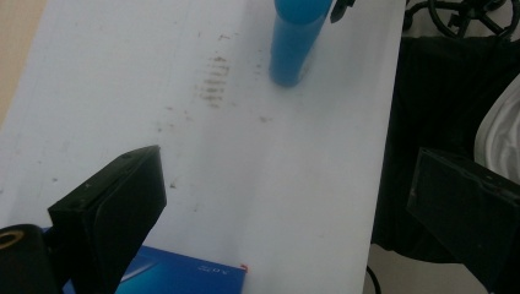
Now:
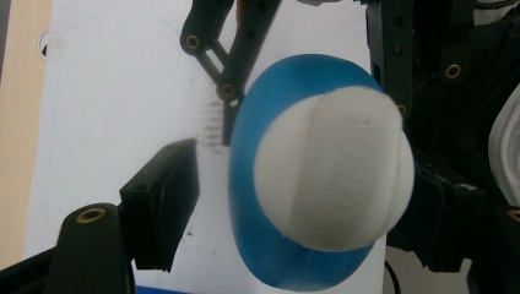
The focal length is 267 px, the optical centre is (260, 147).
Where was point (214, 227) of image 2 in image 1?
[199, 181]
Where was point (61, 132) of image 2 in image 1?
[52, 66]
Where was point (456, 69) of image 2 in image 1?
moved
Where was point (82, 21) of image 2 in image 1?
out of view
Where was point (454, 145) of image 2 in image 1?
[442, 142]
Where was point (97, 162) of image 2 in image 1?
[85, 101]
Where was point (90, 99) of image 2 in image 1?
[89, 38]
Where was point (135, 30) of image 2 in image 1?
out of view
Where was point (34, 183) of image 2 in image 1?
[10, 114]
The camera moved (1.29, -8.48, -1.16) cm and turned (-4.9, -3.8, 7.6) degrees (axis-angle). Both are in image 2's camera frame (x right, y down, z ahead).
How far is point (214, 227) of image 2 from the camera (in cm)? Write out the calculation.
In image 1: (199, 181)
Lens distortion: small
Corrected for the turn = (199, 181) rotated by (4.9, 3.8, -7.6) degrees = (221, 164)
Shift in y = 164 - 227 = -63 px
Pixels from centre = 164 - 147 = 17 px
Depth = (focal length * move down - pixels from centre * move ahead) / shift = (267 * (-8.48) - 17 * (-1.16)) / (-63) = (-2264.16 - (-19.72)) / (-63) = -2244.44 / (-63) = 35.6 cm
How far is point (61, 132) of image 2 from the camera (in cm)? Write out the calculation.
In image 1: (52, 66)
Lens distortion: small
Corrected for the turn = (52, 66) rotated by (4.9, 3.8, -7.6) degrees = (64, 72)
Shift in y = 72 - 132 = -60 px
Pixels from centre = 72 - 147 = -75 px
Depth = (focal length * move down - pixels from centre * move ahead) / shift = (267 * (-8.48) - (-75) * (-1.16)) / (-60) = (-2264.16 - 87) / (-60) = -2351.16 / (-60) = 39.2 cm
